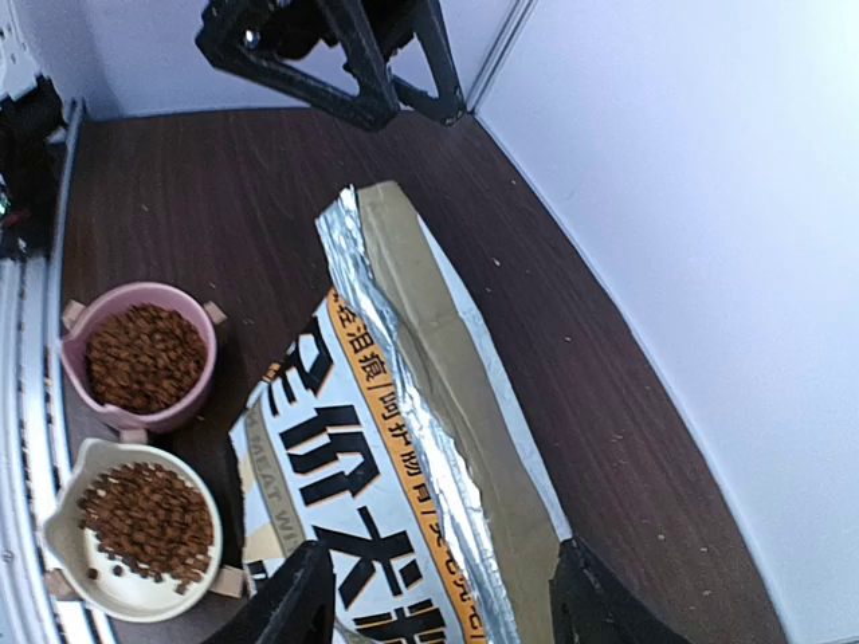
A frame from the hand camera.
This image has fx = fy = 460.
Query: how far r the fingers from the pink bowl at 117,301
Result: ~37 cm
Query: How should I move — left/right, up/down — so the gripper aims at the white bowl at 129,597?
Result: left: 22 cm and down: 18 cm
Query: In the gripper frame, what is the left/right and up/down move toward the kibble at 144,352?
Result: left: 23 cm and down: 6 cm
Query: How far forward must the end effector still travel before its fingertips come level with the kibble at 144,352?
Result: ~21 cm
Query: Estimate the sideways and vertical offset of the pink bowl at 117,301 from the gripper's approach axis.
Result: left: 28 cm and down: 3 cm
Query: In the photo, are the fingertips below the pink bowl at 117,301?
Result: yes
